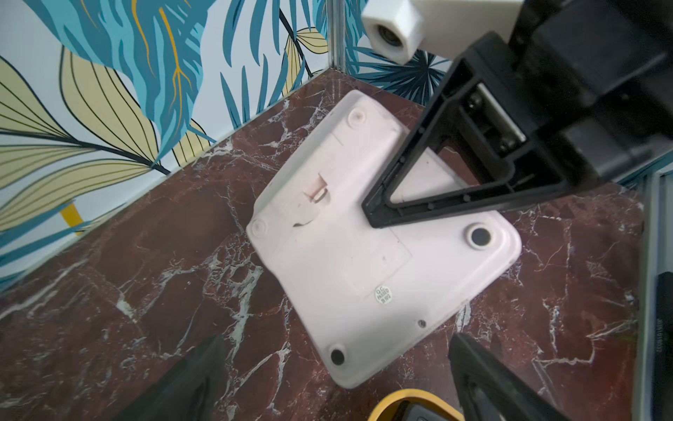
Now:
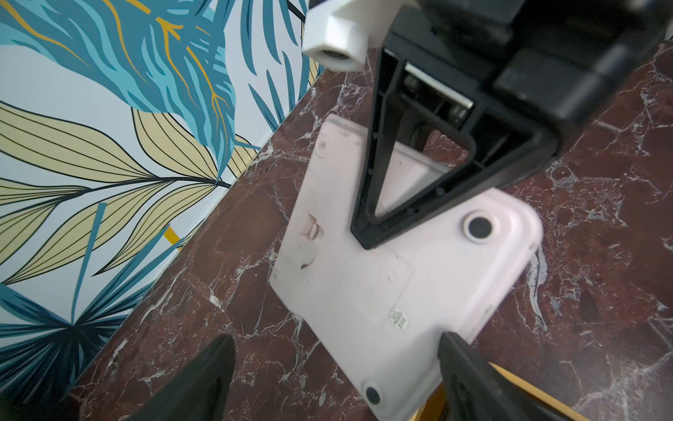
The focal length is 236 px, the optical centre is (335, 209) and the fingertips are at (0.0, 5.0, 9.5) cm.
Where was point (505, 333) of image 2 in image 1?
[436, 366]
